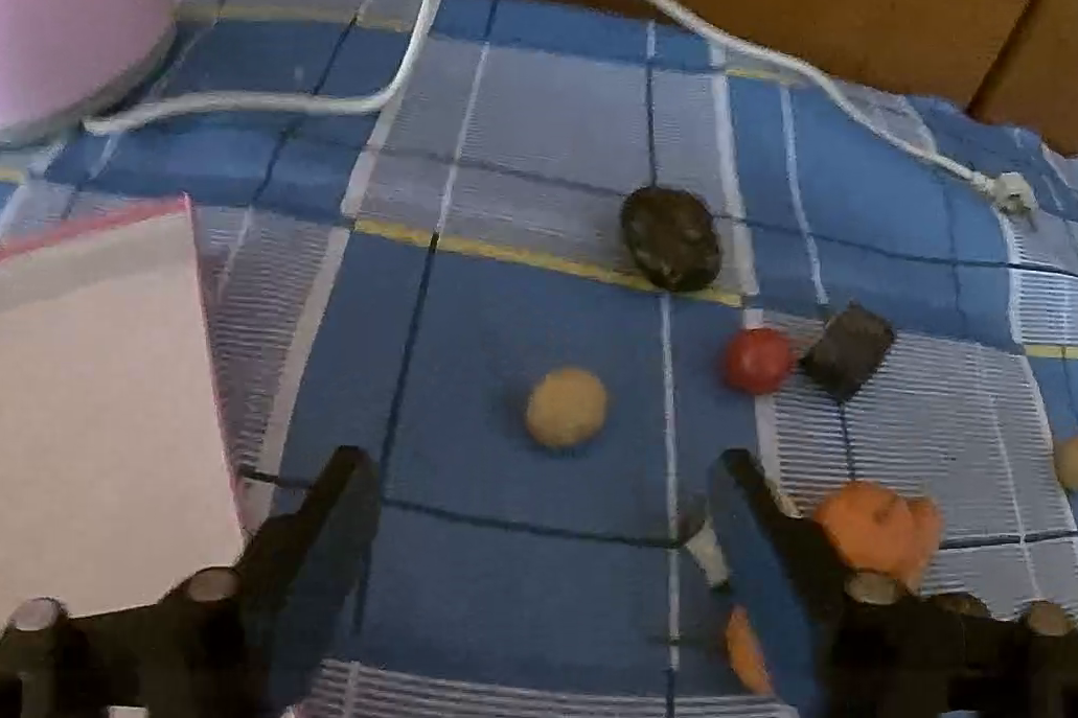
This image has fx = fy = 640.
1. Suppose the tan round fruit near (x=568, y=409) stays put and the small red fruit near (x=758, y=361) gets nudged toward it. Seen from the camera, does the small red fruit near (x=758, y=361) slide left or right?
Left.
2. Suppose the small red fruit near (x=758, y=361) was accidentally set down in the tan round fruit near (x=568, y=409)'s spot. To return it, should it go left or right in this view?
Right.
